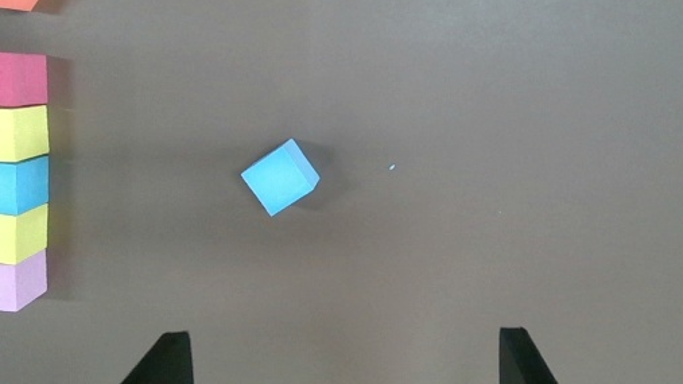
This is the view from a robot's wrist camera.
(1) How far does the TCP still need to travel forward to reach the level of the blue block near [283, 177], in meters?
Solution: 0.424 meters
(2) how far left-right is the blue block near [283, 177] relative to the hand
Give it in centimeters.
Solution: left: 9.4 centimeters
